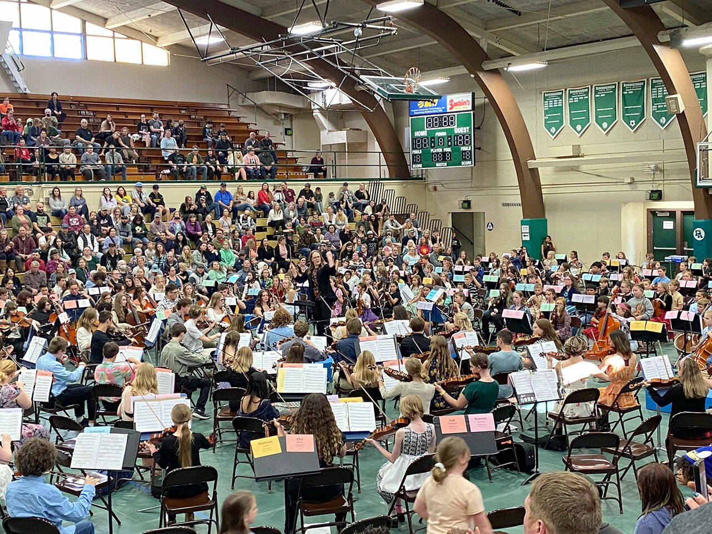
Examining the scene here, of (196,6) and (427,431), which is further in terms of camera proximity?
(196,6)

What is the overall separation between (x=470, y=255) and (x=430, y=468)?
21.2m

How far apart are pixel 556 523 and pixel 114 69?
85.7 ft

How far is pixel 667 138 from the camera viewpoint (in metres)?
20.3

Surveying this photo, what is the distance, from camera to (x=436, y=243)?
21422 millimetres

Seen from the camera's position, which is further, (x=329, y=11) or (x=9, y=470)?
(x=329, y=11)

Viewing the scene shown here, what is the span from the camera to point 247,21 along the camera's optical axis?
20859mm

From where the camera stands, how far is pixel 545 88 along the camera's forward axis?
906 inches

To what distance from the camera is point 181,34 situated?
24.2m

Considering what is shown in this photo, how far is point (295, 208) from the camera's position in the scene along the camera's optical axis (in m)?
21.4

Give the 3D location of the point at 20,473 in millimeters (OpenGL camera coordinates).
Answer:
(-2377, -1462, -5219)

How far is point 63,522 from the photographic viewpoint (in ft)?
23.4

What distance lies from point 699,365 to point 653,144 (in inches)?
509

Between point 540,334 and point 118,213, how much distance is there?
1163 centimetres

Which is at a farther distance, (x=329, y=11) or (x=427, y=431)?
(x=329, y=11)

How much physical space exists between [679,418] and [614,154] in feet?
51.6

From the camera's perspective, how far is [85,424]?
28.0 feet

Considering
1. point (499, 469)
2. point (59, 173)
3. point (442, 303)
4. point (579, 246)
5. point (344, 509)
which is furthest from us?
point (579, 246)

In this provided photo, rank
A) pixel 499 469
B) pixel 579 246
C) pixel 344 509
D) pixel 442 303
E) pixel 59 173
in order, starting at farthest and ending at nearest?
pixel 579 246 → pixel 59 173 → pixel 442 303 → pixel 499 469 → pixel 344 509

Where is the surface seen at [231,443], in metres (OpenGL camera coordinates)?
(-1.50, -2.12, -8.86)

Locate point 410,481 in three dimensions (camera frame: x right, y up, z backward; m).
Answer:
(0.46, -1.80, -6.15)

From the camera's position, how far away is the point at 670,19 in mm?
19141

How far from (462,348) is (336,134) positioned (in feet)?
63.2
